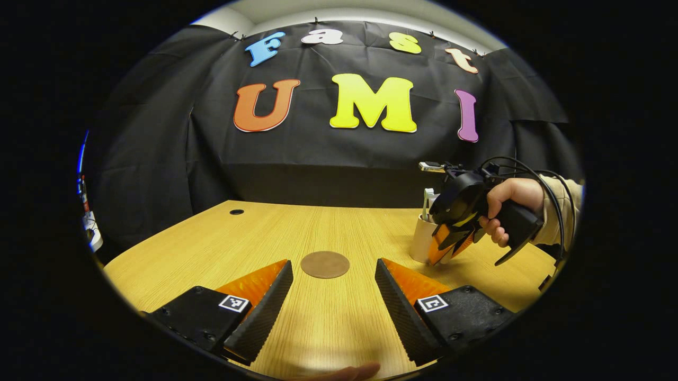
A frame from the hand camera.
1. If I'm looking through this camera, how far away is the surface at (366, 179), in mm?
627 millimetres
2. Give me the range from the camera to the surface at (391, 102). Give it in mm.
552 millimetres
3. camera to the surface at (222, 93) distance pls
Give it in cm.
48.9 centimetres
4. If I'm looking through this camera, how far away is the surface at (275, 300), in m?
0.091 metres
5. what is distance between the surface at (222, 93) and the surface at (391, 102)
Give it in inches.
28.9 inches
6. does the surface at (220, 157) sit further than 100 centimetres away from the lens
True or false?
false
